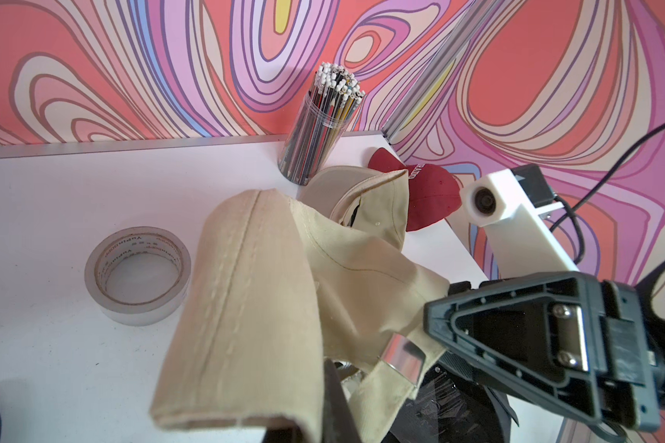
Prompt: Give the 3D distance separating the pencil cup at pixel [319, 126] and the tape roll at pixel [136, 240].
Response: About 29.8 cm, straight-line.

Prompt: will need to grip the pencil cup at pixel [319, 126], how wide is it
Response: Close to 7.7 cm.

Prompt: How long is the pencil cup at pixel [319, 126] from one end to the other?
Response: Around 15.1 cm, longest side.

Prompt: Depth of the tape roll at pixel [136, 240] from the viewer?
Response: Roughly 30.6 cm.

